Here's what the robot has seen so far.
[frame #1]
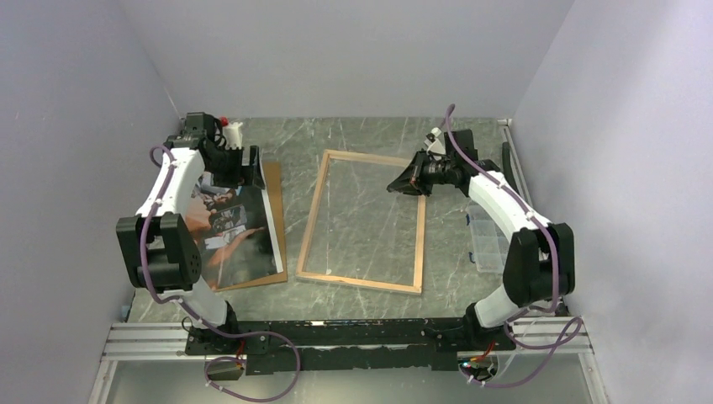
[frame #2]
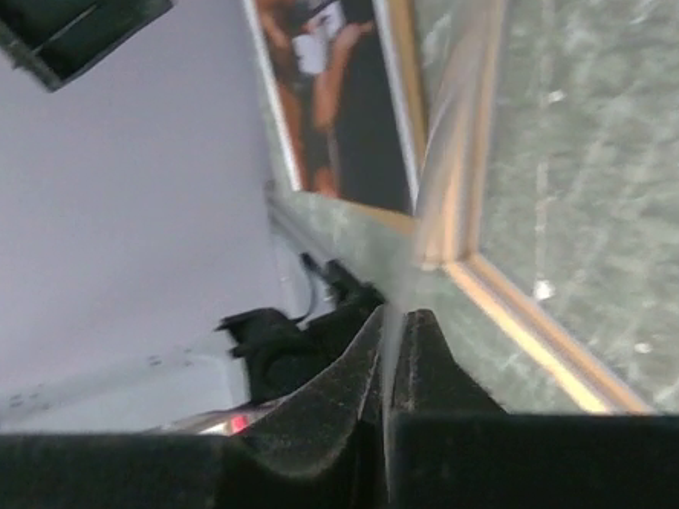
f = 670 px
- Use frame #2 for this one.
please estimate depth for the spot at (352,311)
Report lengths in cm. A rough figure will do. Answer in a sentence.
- The spot at (352,311) appears at a camera distance of 67 centimeters.
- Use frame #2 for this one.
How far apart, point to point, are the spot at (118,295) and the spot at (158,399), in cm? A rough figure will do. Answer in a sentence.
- A string stretched from the spot at (118,295) to the spot at (158,399) would measure 32 centimeters.
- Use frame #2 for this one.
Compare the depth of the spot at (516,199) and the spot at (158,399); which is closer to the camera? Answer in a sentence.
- Comparing the spot at (516,199) and the spot at (158,399), the smaller distance from the camera belongs to the spot at (516,199).
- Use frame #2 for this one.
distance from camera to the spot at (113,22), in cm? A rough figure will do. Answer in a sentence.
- The range from the camera to the spot at (113,22) is 40 centimeters.
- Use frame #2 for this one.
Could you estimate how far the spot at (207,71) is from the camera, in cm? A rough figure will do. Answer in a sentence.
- The spot at (207,71) has a depth from the camera of 79 centimeters.
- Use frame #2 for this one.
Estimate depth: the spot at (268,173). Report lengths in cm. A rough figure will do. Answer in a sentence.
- The range from the camera to the spot at (268,173) is 89 centimeters.
